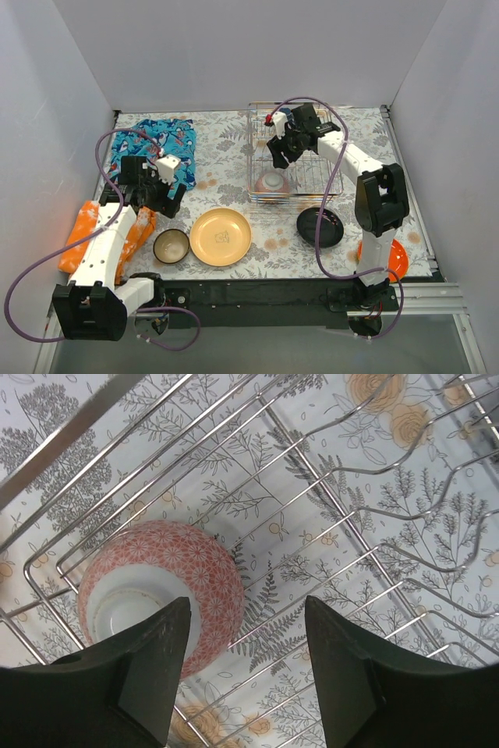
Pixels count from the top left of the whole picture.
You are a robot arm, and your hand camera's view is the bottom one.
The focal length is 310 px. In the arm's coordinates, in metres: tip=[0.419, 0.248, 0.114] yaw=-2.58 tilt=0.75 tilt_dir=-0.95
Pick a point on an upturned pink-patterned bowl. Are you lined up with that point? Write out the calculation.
Upturned pink-patterned bowl: at (155, 595)
Going straight down, the gripper lands at: (255, 573)
Gap right in the image ≈ -0.053 m
Gap up in the image ≈ -0.001 m
Image right, in the arm's axes = (cos(yaw), sin(yaw)) = (cos(-2.58), sin(-2.58)) = (-0.846, -0.533)
Image up, in the arm's axes = (-sin(yaw), cos(yaw)) = (0.533, -0.846)
Move = gap right · image right + gap up · image up = -0.053 · (-0.846, -0.533) + (-0.001) · (0.533, -0.846) = (0.044, 0.029) m
Target = tip + move = (0.419, 0.248) + (0.044, 0.029) = (0.463, 0.277) m
Length of the move = √(0.044² + 0.029²) = 0.053 m
Lined up (within 0.02 m)? 0.053 ≥ 0.02, so no
